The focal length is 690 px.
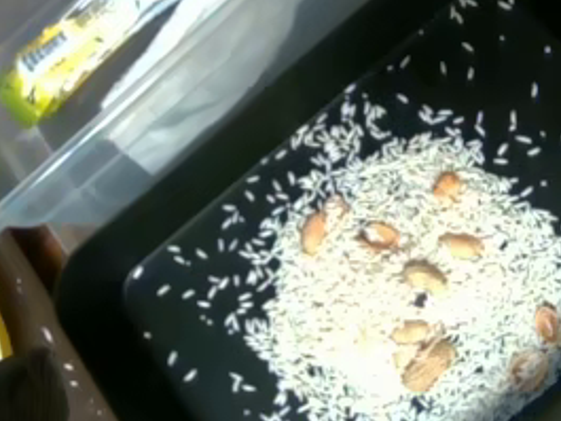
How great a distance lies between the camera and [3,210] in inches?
10.91

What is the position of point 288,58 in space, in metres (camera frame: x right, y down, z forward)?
(0.005, -0.072, 0.323)

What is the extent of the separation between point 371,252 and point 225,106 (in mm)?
97

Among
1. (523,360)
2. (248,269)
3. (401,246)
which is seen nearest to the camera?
(523,360)

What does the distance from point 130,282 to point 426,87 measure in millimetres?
175

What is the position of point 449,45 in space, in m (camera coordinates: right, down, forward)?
(0.082, -0.080, 0.322)

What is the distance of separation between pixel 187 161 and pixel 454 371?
15.3cm

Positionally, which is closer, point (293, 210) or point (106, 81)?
point (293, 210)

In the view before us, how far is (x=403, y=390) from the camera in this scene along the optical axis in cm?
31.1

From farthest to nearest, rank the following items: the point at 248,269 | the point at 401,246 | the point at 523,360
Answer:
the point at 248,269 > the point at 401,246 > the point at 523,360

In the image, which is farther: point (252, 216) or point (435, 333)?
point (252, 216)

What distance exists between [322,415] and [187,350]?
7.4 cm

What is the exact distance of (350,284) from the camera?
324mm

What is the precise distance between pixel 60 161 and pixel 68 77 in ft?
0.326

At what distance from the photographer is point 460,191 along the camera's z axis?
1.023 feet

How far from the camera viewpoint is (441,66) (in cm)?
32.2

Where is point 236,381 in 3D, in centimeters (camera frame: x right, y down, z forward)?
(-1.9, 8.0, 33.9)

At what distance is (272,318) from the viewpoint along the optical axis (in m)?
0.335

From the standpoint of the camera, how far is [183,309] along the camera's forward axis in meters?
0.351

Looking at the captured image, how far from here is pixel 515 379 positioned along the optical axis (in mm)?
295

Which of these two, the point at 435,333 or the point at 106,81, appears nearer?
the point at 435,333

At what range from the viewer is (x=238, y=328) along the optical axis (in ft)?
1.118

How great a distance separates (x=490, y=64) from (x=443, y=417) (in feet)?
0.539
